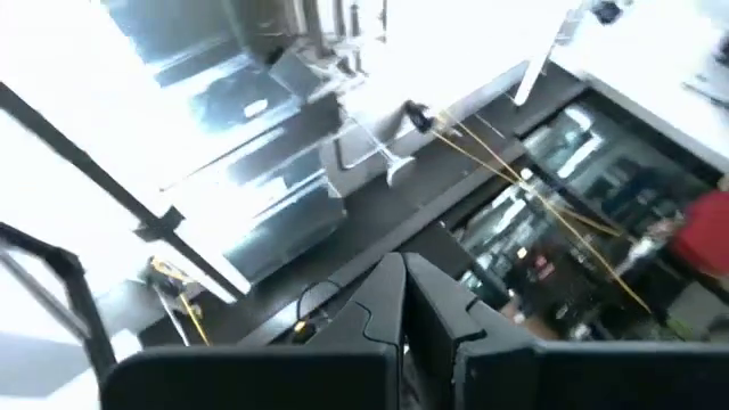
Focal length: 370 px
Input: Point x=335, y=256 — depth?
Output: Maybe 3.15 metres.
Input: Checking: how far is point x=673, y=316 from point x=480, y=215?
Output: Roughly 1.75 metres.
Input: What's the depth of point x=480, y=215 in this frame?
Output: Estimated at 3.60 metres.
